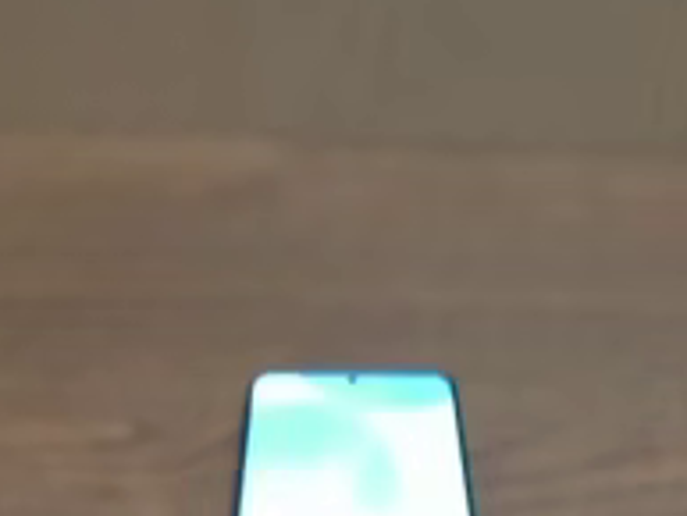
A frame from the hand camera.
Question: What depth does the camera see the point at column 1, row 265 at?
Answer: 50.1 cm.

Question: how far away is the point at column 493, row 154 from the camera in this shot
Answer: 60.8 cm.

Question: what is distance of the point at column 521, row 211 to the camera
Answer: 55.1 cm.

Question: how far away is the point at column 1, row 265 from the point at column 350, row 378
Answer: 17.5 cm.

Question: I need to know which of the point at column 603, row 233 and the point at column 350, row 378 is farther from the camera.
Answer: The point at column 603, row 233.

Question: Report the depth value at the point at column 389, row 268.
Answer: 50.4 cm.

